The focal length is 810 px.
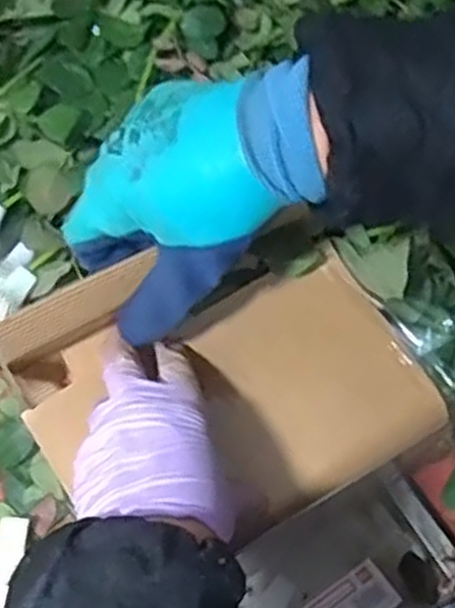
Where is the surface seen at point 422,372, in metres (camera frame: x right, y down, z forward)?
(0.112, 0.041, 0.469)

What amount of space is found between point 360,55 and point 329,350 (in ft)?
0.584

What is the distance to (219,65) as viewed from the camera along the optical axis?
659 millimetres

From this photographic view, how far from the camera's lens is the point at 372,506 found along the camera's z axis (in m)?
0.584

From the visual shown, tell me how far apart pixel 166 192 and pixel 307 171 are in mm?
67

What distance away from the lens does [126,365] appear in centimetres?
42.0

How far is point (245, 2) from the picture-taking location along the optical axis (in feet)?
2.276

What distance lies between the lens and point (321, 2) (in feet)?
2.277

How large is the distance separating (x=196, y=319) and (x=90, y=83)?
252 mm

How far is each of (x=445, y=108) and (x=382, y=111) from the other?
0.081 feet

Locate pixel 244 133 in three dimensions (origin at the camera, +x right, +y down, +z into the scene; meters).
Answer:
(0.007, -0.072, 0.371)

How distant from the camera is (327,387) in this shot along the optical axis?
1.521 feet

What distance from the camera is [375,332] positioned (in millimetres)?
476

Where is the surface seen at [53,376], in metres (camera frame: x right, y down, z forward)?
(-0.103, 0.044, 0.477)

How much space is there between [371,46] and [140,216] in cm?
12.6

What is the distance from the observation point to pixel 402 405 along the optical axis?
46.2 centimetres

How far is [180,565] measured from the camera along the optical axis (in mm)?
294
